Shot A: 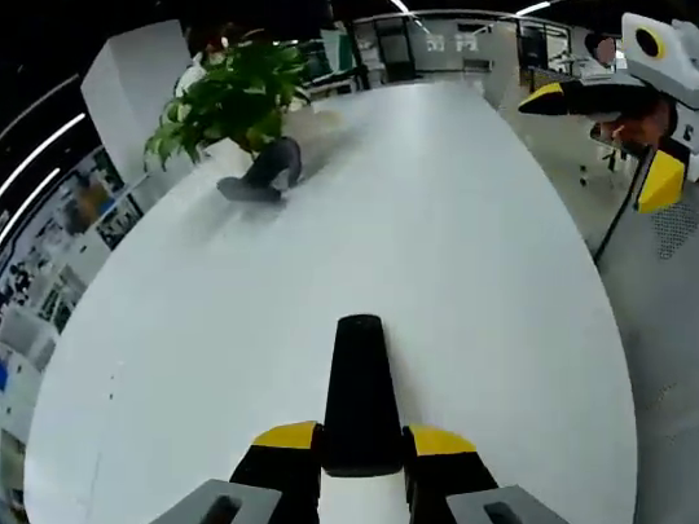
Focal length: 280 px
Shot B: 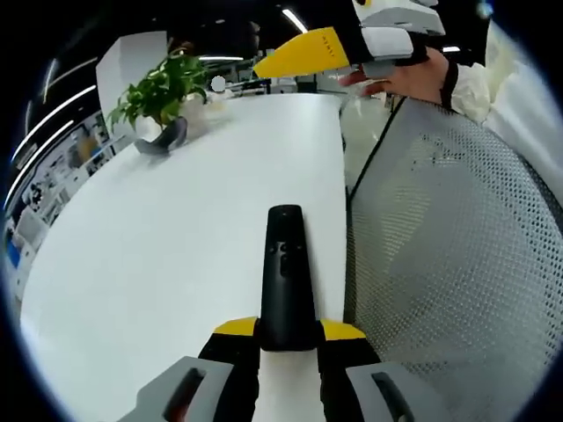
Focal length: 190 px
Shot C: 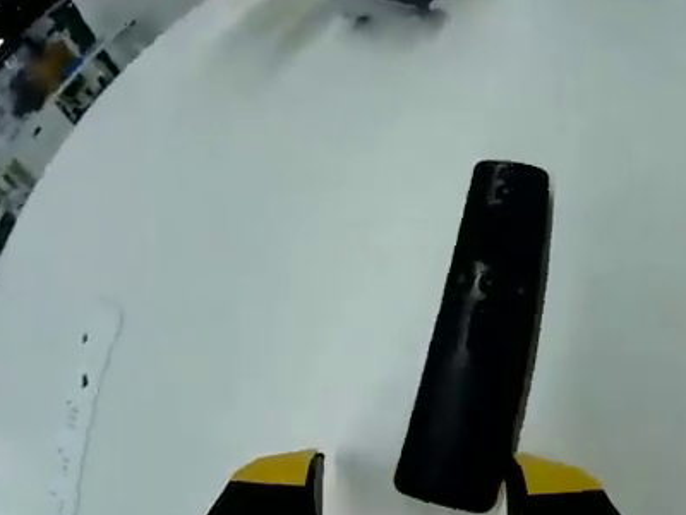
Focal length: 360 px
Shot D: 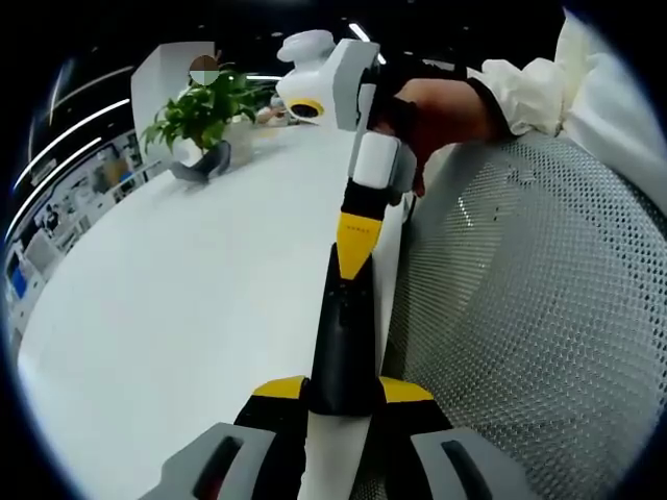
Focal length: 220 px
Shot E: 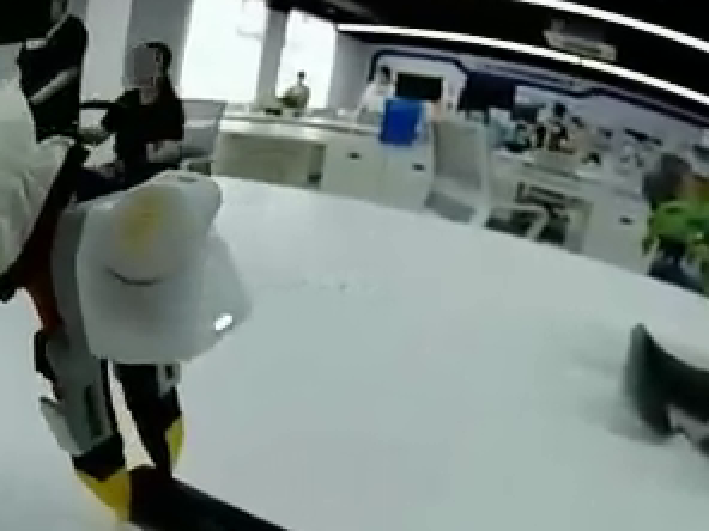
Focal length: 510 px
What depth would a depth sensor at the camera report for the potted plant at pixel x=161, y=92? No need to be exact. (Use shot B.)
13 in

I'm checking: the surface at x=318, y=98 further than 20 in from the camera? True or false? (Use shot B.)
true

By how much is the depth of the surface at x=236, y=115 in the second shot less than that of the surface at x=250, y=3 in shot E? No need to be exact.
195 in

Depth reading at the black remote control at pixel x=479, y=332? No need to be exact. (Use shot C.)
5 in

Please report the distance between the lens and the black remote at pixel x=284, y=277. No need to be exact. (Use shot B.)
5 in

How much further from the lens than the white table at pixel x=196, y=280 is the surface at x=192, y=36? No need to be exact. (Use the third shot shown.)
12 in

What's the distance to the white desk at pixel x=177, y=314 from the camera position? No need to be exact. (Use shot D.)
6 in

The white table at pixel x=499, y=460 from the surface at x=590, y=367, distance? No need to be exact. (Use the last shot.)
9 in

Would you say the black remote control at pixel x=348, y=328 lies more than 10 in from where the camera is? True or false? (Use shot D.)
false

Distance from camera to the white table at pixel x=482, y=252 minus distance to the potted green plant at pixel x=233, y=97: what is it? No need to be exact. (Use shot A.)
-5 in

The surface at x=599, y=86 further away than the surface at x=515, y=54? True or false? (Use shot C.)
false

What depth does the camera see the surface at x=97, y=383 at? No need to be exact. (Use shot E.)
9 in

